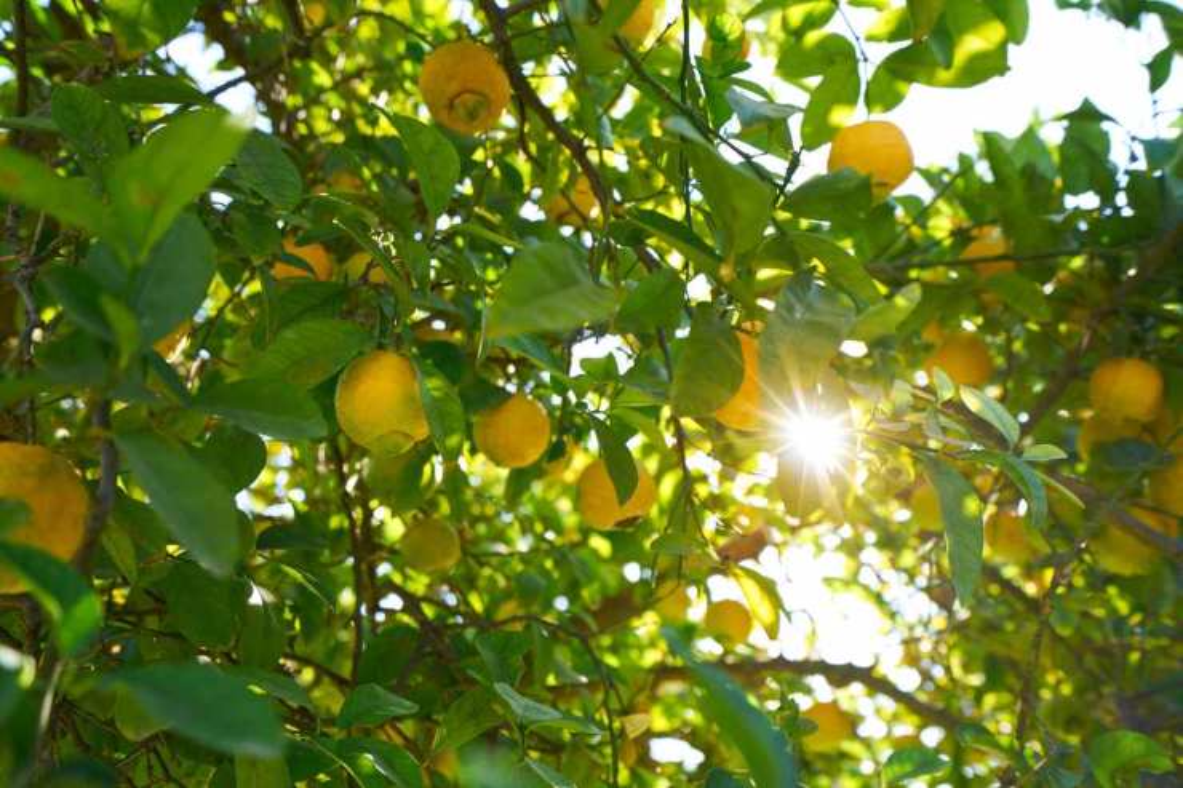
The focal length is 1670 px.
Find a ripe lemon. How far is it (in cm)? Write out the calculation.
Position in the image: (381, 403)
Edges: (366, 355), (397, 453)
Apparent size = √((397 − 366)² + (453 − 355)²) = 103 px
True size ≈ 7.5 cm
Distance = focal length × true size / apparent size = 1670 × 7.5 / 103 = 121.6 cm
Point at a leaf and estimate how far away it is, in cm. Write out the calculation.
Position in the image: (205, 707)
Edges: (114, 673), (282, 740)
Apparent size = √((282 − 114)² + (740 − 673)²) = 181 px
True size ≈ 8.3 cm
Distance = focal length × true size / apparent size = 1670 × 8.3 / 181 = 76.6 cm
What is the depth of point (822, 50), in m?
1.421
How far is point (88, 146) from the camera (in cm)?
116.5
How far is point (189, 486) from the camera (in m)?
0.880
